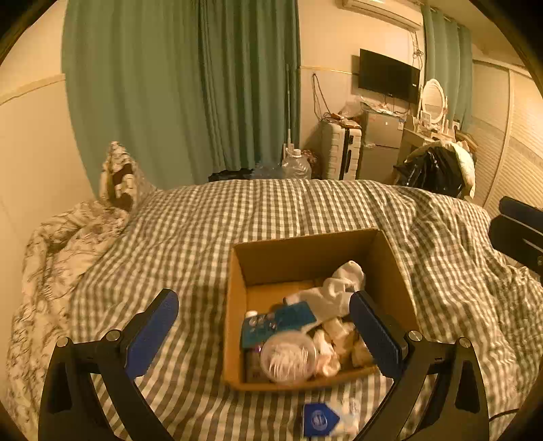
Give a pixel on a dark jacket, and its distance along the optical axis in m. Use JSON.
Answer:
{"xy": [438, 170], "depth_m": 0.917}

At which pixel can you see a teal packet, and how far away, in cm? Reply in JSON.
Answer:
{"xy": [272, 324], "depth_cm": 25.8}

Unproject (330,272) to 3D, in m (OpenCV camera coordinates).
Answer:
(0.114, 0.070, 0.341)

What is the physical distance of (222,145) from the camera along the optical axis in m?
2.061

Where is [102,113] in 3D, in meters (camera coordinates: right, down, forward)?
(-0.643, -0.475, 0.543)

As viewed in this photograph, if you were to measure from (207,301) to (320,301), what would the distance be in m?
0.184

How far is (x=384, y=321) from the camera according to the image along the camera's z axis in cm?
7.5

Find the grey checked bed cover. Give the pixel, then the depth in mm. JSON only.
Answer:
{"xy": [204, 231], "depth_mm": 440}

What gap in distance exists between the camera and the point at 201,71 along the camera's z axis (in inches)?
58.77

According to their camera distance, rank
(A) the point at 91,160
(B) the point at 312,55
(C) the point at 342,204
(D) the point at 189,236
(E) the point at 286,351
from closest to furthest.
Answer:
1. (E) the point at 286,351
2. (D) the point at 189,236
3. (C) the point at 342,204
4. (A) the point at 91,160
5. (B) the point at 312,55

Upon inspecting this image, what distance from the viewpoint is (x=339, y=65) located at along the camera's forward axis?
143.1 centimetres

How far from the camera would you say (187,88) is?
128.7cm

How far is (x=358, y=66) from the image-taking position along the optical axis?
1.398 metres

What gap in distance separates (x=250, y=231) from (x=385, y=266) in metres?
0.267

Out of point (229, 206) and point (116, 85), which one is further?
point (116, 85)

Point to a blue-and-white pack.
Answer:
[322,421]

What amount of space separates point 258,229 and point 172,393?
34.1 centimetres

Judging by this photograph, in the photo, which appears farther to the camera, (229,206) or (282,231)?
(229,206)

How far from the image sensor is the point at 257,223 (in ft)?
1.460

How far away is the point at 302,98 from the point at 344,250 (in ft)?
6.395

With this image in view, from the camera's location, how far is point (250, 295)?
1.119 ft

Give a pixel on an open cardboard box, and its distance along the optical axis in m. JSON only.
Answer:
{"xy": [390, 265], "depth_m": 0.244}
